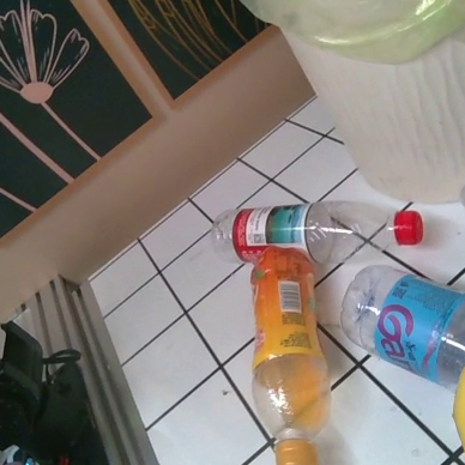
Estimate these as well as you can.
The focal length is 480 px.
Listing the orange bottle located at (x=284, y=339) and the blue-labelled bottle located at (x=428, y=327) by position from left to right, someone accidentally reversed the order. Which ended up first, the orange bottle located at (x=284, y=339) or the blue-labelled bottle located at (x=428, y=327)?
the blue-labelled bottle
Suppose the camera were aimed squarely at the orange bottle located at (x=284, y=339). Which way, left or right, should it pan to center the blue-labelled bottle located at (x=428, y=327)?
right
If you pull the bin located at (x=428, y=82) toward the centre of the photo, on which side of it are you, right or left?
left
